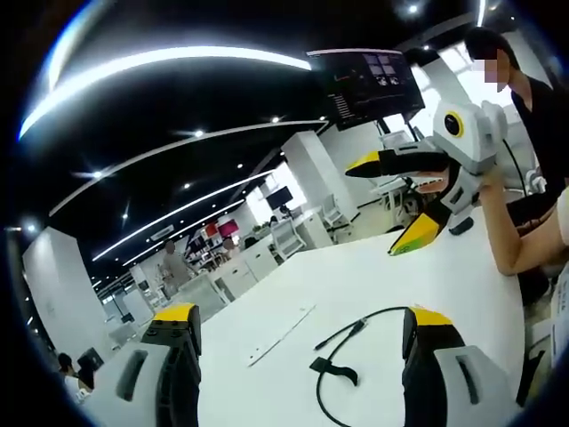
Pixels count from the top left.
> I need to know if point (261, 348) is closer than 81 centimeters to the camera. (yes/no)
Yes
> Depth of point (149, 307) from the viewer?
152 centimeters
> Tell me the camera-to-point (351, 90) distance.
60 centimeters
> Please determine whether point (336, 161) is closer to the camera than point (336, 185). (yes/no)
No
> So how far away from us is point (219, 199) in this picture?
576 centimeters
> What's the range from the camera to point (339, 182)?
444 centimeters
